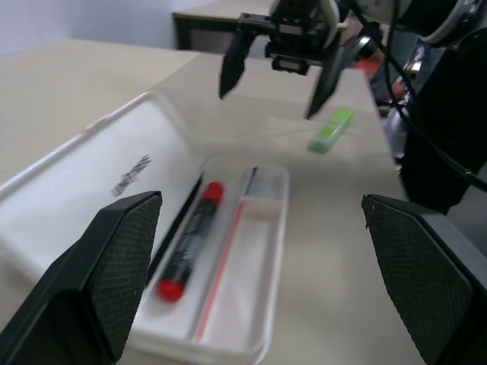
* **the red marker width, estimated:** 18 millimeters
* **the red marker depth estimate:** 219 millimeters
